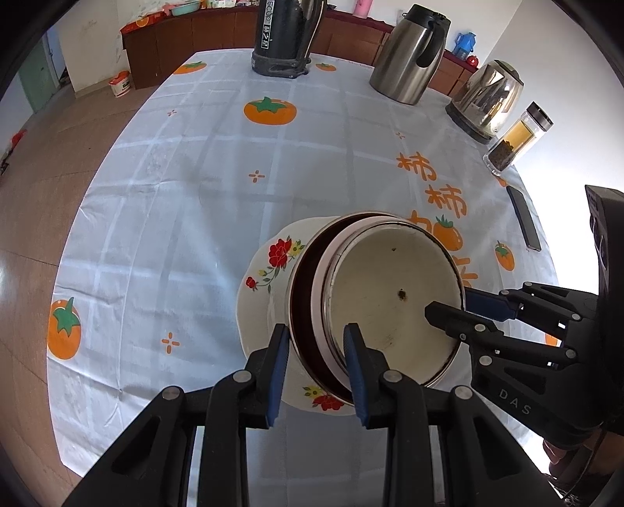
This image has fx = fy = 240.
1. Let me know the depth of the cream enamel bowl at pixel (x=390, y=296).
181 mm
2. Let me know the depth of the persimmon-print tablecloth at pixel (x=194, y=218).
250 mm
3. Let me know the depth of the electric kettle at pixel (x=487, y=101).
375 mm
